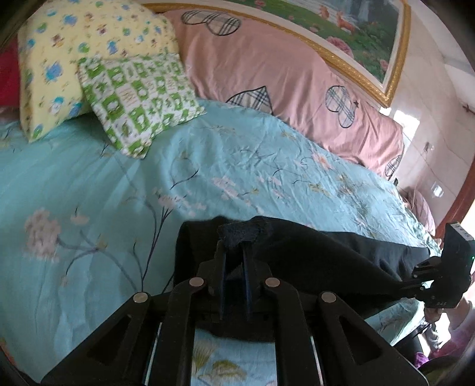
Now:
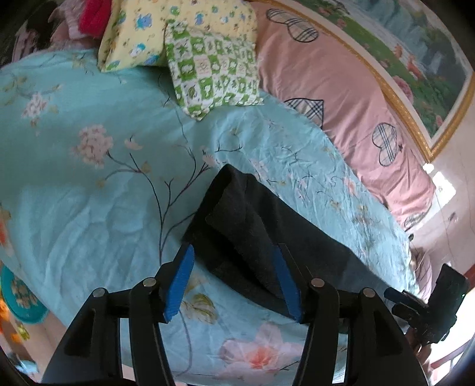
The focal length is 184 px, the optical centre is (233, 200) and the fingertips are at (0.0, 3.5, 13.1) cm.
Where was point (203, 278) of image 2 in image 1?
[213, 345]
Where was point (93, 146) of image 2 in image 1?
[41, 237]
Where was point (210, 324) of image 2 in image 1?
[242, 380]
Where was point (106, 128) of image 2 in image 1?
[48, 209]
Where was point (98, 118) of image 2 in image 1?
[38, 200]
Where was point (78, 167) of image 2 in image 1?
[36, 269]
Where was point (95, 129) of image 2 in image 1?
[38, 216]
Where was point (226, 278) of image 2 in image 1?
[236, 335]
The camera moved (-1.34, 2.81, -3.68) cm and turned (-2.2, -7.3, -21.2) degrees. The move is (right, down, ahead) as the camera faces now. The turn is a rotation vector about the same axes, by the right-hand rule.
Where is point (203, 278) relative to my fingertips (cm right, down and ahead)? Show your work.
In image 1: (213, 345)
Lens distortion: too large to triangulate
Estimated depth ~ 15.7 cm
Right of the camera ~ -2.8 cm
Down from the camera ~ 7.2 cm
From the fingertips = (right, down, depth) - fingertips = (-2.8, 7.2, 15.7) - (0.0, 3.5, 13.1) = (-2.8, 3.7, 2.6) cm
Would closing now pinch that exact spot? no
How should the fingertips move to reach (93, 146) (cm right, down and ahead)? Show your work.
In image 1: (41, 237)
Lens distortion: too large to triangulate
Estimated depth ~ 16.6 cm
Right of the camera ~ -16.8 cm
Down from the camera ~ -6.5 cm
From the fingertips = (right, down, depth) - fingertips = (-16.8, -6.5, 16.6) - (0.0, 3.5, 13.1) = (-16.8, -10.0, 3.5) cm
Would closing now pinch that exact spot? no
